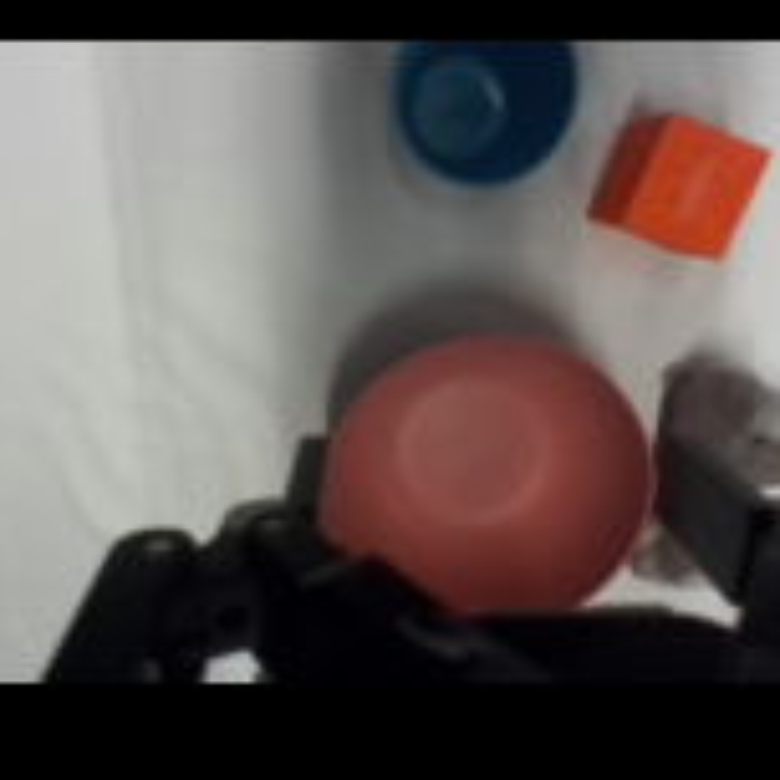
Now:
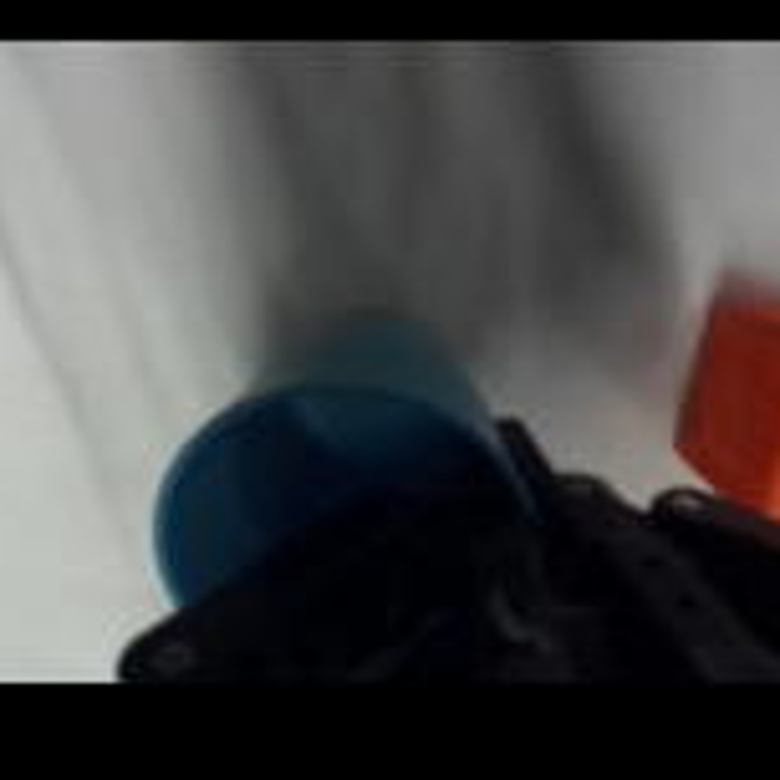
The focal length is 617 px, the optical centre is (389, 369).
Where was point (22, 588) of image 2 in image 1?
[153, 225]
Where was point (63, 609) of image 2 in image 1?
[177, 247]
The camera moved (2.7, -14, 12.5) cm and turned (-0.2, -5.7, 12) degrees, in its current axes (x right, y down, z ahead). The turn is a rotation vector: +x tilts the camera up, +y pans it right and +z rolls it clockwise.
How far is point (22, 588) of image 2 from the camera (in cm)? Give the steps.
Match in image 1: (153, 225)
Lens distortion: small
With the camera's turn undone = (153, 225) rotated by (0.2, 5.7, -12) degrees = (197, 272)
Disparity in y = 272 - 588 = -316 px
Pixels from centre = 272 - 369 = -97 px
Depth = (focal length * move down - pixels from centre * move ahead) / disparity = (617 * (-14) - (-97) * 12.5) / (-316) = (-8638 - (-1212.5)) / (-316) = -7425.5 / (-316) = 23.5 cm
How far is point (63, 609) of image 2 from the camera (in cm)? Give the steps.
Match in image 1: (177, 247)
Lens distortion: small
With the camera's turn undone = (177, 247) rotated by (0.2, 5.7, -12) degrees = (223, 288)
Disparity in y = 288 - 609 = -321 px
Pixels from centre = 288 - 369 = -81 px
Depth = (focal length * move down - pixels from centre * move ahead) / disparity = (617 * (-14) - (-81) * 12.5) / (-321) = (-8638 - (-1012.5)) / (-321) = -7625.5 / (-321) = 23.8 cm
